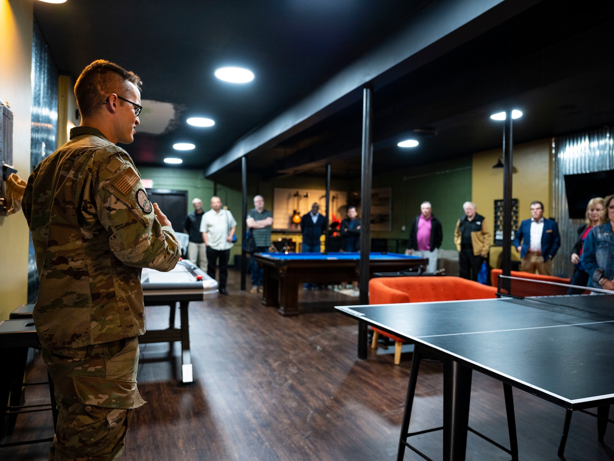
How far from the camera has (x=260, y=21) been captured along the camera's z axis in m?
3.57

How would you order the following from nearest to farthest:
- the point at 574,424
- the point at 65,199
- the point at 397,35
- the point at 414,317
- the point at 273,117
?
the point at 65,199, the point at 414,317, the point at 574,424, the point at 397,35, the point at 273,117

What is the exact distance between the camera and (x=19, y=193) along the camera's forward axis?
2.69 m

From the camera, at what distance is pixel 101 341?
1.42 meters

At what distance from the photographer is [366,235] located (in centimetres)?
425

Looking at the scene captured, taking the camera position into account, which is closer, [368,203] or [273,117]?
[368,203]

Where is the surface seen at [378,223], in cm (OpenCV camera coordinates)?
(207, -20, 1301)

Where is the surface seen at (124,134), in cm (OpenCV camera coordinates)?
(-67, -35, 166)

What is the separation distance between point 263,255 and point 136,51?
3.29 m

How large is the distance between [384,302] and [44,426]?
2.48 m

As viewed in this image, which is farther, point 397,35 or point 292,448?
point 397,35

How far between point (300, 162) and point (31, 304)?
22.6 ft

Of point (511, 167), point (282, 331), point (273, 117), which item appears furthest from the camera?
point (273, 117)

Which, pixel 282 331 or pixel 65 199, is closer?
pixel 65 199

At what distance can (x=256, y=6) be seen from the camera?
3.31 meters

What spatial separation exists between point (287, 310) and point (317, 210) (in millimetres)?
2763

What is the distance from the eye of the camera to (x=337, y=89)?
4.62m

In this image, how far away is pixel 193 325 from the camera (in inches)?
206

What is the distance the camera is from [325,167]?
37.3 feet

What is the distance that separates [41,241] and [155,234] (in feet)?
1.18

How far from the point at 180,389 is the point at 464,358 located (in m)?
2.37

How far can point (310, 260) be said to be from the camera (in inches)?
234

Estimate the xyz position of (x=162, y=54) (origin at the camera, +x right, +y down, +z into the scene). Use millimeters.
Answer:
(-1383, -1677, 4319)
